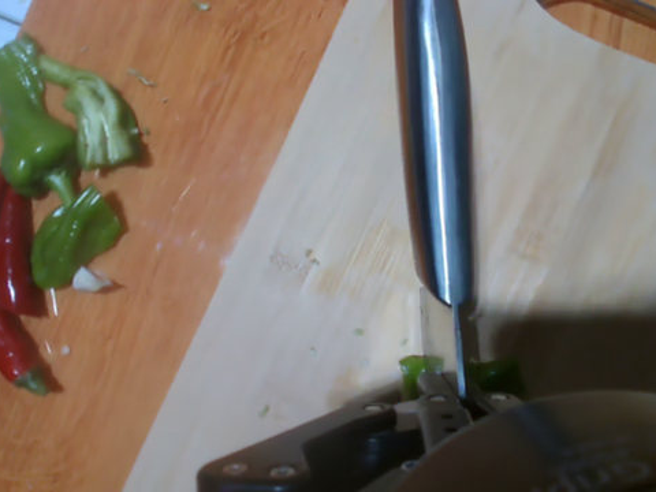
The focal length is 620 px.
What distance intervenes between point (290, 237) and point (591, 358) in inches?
5.59

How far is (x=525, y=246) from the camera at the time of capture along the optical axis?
0.890ft

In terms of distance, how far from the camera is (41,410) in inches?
11.91

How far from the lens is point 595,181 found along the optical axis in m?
0.27

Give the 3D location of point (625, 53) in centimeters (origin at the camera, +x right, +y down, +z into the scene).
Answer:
(13.3, -8.6, 27.5)

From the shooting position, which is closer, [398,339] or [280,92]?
[398,339]

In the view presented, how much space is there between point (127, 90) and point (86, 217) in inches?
2.70

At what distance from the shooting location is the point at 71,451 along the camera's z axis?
29.9cm

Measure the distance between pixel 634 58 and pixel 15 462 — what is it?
1.129 feet

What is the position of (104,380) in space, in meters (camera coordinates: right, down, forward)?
(-0.108, 0.065, 0.301)

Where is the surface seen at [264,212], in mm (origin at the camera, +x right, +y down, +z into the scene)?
(-29, -15, 284)

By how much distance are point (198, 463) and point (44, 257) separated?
0.12 meters

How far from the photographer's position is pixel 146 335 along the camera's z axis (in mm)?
301

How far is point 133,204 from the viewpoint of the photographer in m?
0.31

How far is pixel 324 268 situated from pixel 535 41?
0.14 m

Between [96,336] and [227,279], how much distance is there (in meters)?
0.07

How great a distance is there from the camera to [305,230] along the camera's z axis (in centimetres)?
28.1

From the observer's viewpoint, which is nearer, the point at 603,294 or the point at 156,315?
the point at 603,294

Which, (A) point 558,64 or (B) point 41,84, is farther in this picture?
(B) point 41,84

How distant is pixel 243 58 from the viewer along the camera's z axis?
0.31 m

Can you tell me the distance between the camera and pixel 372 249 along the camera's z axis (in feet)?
0.91
